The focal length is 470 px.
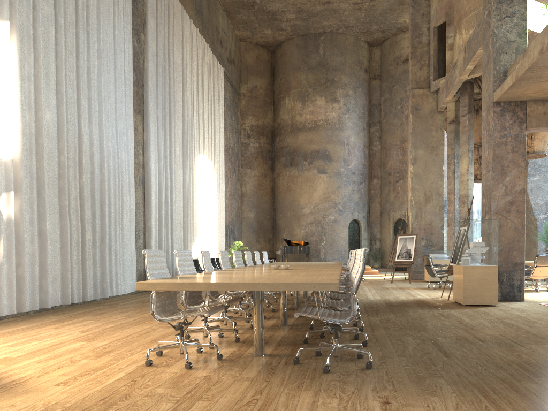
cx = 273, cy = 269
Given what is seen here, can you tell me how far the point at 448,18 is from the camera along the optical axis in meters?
15.0

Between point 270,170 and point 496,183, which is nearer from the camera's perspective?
point 496,183

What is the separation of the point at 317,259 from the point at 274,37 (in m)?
11.1

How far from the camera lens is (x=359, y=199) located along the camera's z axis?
23533 mm

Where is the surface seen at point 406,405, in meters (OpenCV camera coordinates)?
(0.85, 0.87, 3.01)

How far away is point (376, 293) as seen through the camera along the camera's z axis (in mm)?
11146

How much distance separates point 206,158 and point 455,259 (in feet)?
103

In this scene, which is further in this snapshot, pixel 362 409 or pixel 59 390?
pixel 59 390

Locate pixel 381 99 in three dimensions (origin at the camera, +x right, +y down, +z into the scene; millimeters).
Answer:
(5521, -8738, 24197)

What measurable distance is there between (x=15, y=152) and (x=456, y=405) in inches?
282

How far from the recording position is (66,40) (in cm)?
852

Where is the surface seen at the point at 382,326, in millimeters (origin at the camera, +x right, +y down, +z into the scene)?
(1435, 759, 6197)

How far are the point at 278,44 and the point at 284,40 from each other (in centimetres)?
58

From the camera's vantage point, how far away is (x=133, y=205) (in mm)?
11268

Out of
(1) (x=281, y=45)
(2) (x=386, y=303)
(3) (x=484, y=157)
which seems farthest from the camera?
(1) (x=281, y=45)

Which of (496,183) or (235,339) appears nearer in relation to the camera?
(235,339)

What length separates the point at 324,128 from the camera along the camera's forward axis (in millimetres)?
22802

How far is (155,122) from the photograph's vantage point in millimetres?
12500

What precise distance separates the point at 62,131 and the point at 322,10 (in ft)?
53.3

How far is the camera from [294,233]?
77.2 feet

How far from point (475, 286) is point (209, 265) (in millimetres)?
4985

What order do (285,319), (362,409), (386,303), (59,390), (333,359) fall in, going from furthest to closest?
(386,303)
(285,319)
(333,359)
(59,390)
(362,409)

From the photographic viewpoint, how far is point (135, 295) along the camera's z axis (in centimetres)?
1126
